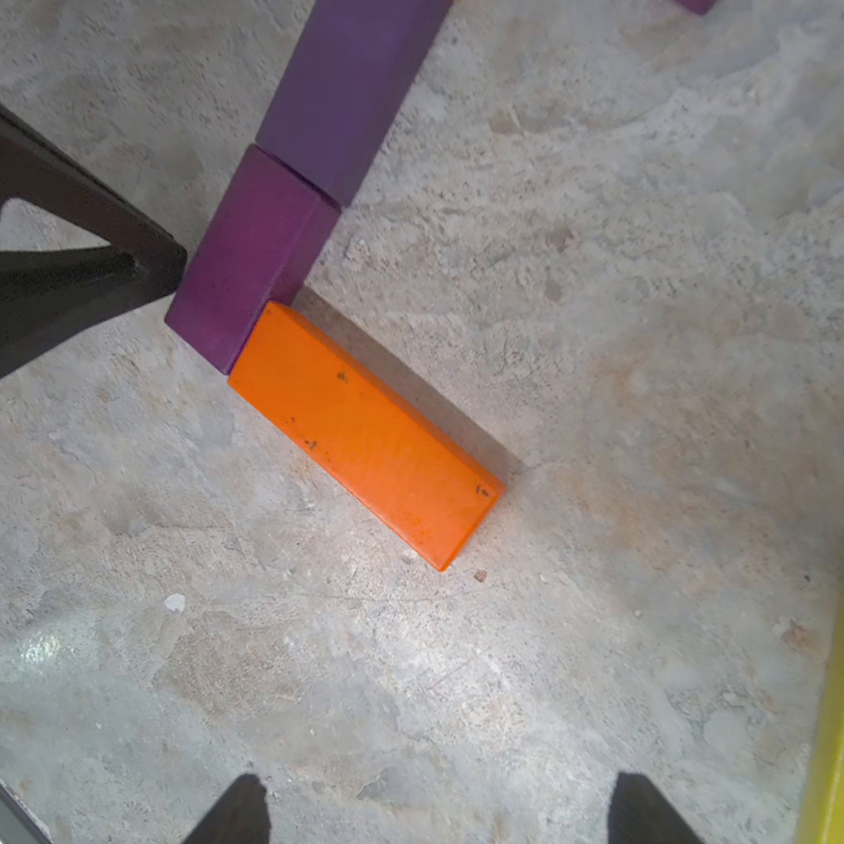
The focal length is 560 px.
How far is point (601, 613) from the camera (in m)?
0.169
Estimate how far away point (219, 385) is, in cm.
20.1
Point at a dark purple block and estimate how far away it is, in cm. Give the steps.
Pixel: (381, 6)
Opposite edges: (299, 39), (407, 90)
Apparent size = √((407 − 299)² + (90 − 39)²) = 119 px
True size ≈ 3.3 cm
Depth = focal length × true size ÷ apparent size = 560 × 3.3 ÷ 119 = 15.5 cm
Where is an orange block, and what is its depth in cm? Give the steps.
Pixel: (332, 406)
Opposite edges: (249, 338), (474, 530)
Apparent size = √((474 − 249)² + (530 − 338)²) = 296 px
True size ≈ 9.1 cm
Depth = focal length × true size ÷ apparent size = 560 × 9.1 ÷ 296 = 17.2 cm
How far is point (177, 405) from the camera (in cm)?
20.7
